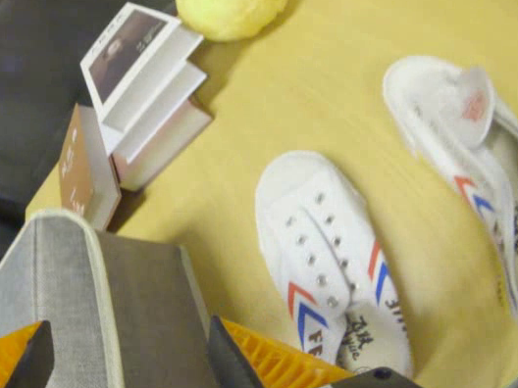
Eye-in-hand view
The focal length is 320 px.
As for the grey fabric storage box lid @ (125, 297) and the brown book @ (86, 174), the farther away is the brown book.
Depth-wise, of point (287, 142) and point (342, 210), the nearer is point (342, 210).
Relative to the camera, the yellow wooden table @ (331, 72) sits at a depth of 31.6 centimeters.
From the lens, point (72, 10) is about 51.6 centimeters away.
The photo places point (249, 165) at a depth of 33.3 centimeters.
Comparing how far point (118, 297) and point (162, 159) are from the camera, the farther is point (162, 159).
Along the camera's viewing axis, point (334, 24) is 33.0 centimeters out.
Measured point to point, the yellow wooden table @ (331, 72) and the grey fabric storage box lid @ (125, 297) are 31.3 centimeters apart.
